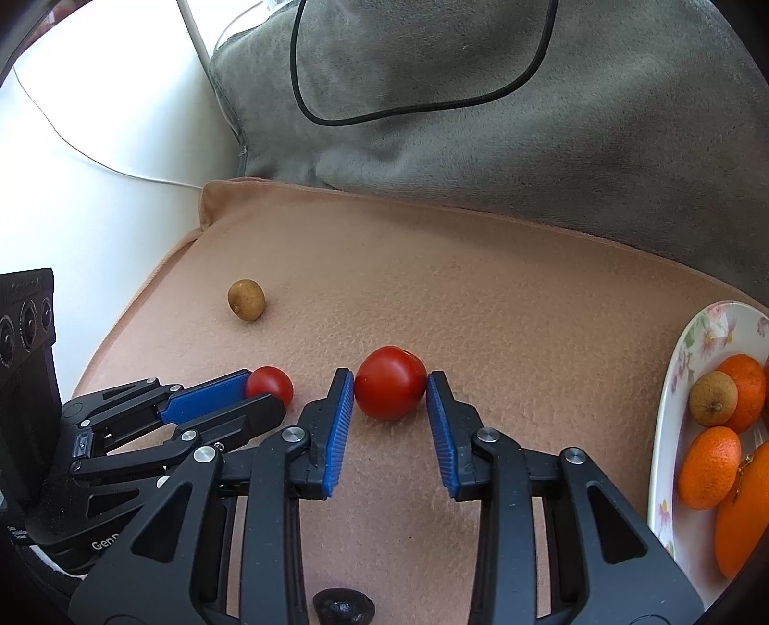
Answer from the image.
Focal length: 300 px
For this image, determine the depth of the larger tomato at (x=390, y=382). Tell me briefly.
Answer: The depth is 11.5 cm.
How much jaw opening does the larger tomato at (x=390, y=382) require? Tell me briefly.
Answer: 3.0 cm wide.
